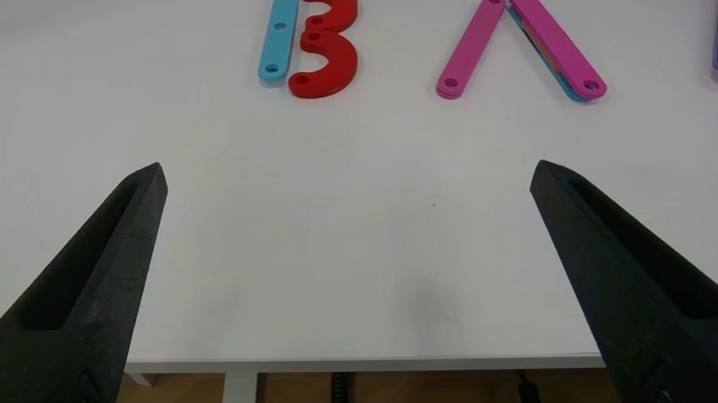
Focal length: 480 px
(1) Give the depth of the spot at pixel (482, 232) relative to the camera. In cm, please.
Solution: 26.0 cm
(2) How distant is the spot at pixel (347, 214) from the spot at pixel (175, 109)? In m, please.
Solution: 0.146 m
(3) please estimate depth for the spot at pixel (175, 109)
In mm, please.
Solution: 312 mm
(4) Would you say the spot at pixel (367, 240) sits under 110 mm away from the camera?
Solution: nope
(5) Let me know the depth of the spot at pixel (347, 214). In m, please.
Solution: 0.264 m
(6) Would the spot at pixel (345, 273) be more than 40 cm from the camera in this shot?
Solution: nope
